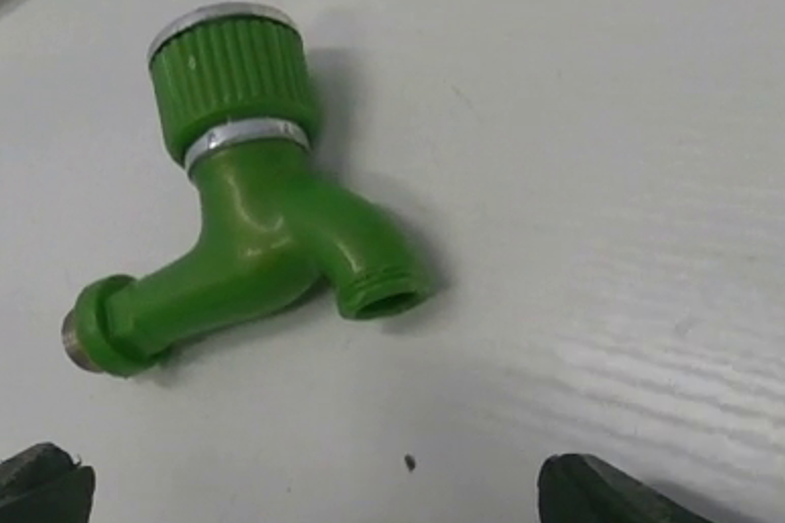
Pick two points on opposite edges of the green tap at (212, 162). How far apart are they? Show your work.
Real size ≈ 6.9 cm
Endpoints: (179, 20), (248, 317)
Apparent size = √((248 - 179)² + (317 - 20)²) = 305 px
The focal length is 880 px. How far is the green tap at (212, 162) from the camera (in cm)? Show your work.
Distance from the camera = focal length · real size / apparent size = 880 · 6.9 / 305 = 19.9 cm
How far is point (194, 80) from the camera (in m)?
0.20
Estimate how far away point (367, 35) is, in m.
0.22
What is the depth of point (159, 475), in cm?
23.9
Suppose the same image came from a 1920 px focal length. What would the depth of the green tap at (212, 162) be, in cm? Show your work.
Distance from the camera = focal length · real size / apparent size = 1920 · 6.9 / 305 = 43.4 cm
